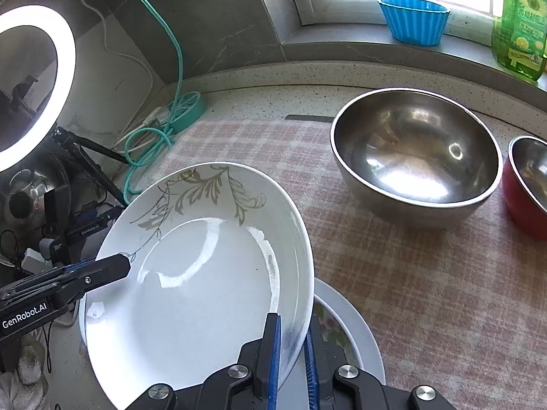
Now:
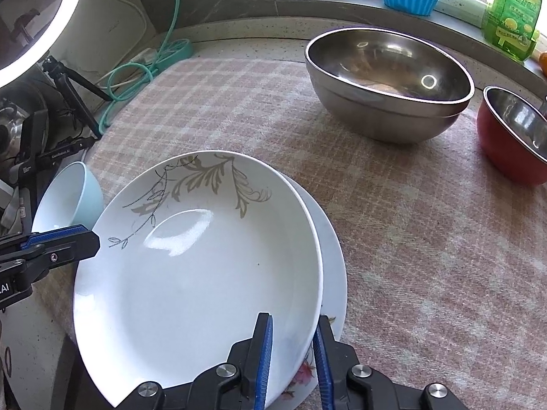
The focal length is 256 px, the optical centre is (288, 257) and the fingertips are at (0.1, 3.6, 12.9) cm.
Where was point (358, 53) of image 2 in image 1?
[382, 126]
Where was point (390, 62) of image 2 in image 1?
[416, 130]
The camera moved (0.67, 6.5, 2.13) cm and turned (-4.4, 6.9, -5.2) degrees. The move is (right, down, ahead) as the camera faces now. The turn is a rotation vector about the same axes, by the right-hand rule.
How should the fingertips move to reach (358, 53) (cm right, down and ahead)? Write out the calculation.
Match in image 1: (382, 126)
Lens distortion: too large to triangulate
Estimated depth ≈ 18.3 cm
Right of the camera ≈ 6.8 cm
Down from the camera ≈ -19.8 cm
Offset = (right, down, depth) − fingertips = (6.8, -19.8, 18.3) − (0.1, 3.6, 12.9) = (6.7, -23.4, 5.4) cm
Between the fingers? no
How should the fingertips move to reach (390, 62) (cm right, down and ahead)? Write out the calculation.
Match in image 1: (416, 130)
Lens distortion: too large to triangulate
Estimated depth ≈ 18.0 cm
Right of the camera ≈ 9.9 cm
Down from the camera ≈ -19.0 cm
Offset = (right, down, depth) − fingertips = (9.9, -19.0, 18.0) − (0.1, 3.6, 12.9) = (9.8, -22.6, 5.1) cm
Between the fingers? no
